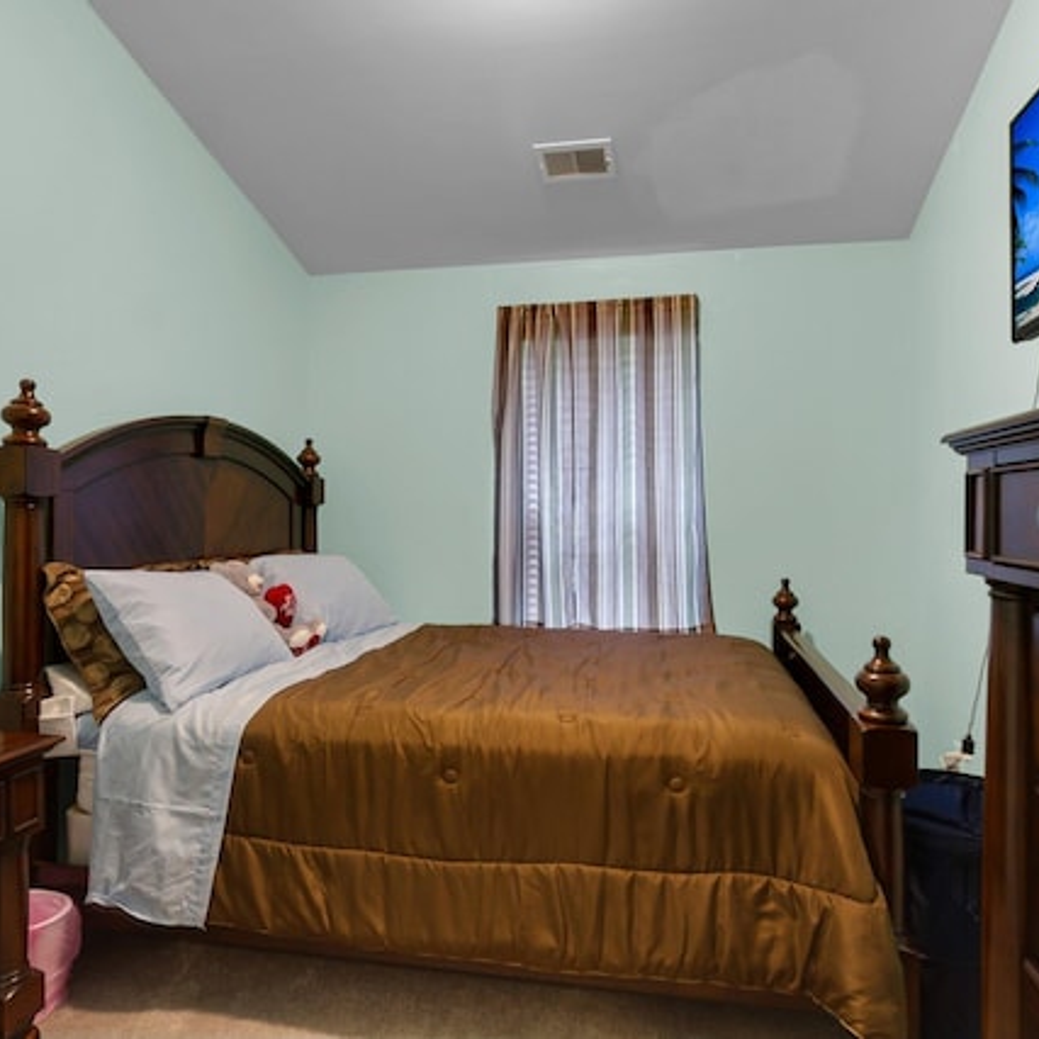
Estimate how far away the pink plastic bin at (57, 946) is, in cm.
157.7
